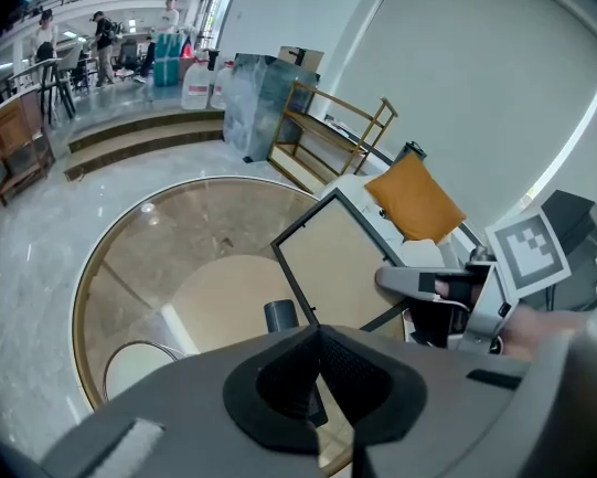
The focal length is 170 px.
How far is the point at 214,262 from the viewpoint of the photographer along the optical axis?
50.9 centimetres

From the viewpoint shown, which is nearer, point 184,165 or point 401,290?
point 401,290

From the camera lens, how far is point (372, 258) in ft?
0.676

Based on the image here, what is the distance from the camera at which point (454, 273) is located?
0.373ft

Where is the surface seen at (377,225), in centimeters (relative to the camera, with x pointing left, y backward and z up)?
(-44.1, -86.5, 7.6)

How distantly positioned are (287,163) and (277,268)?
38.21 inches

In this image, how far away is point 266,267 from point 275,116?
1172 mm

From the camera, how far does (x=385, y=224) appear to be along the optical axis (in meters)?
0.879

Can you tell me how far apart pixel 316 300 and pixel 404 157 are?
3.533ft

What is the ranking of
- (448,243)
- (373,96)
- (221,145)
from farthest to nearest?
(221,145)
(373,96)
(448,243)

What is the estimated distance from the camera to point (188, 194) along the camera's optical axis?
1.158ft

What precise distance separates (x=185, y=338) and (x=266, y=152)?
138.9cm

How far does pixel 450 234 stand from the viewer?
79.2 cm

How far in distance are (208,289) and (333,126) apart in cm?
164.6

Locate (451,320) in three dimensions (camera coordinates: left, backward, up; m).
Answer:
(-0.162, -0.124, -0.087)

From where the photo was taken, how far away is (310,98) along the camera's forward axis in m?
1.161

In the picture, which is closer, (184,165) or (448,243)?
(448,243)

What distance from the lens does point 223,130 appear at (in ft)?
4.541

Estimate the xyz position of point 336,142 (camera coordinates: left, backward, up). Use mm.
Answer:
(-217, -914, 583)

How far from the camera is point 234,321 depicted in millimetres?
426

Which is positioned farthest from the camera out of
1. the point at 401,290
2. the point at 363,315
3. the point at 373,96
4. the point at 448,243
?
the point at 373,96

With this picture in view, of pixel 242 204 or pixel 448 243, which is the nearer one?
pixel 242 204

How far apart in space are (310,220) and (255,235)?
0.977 feet
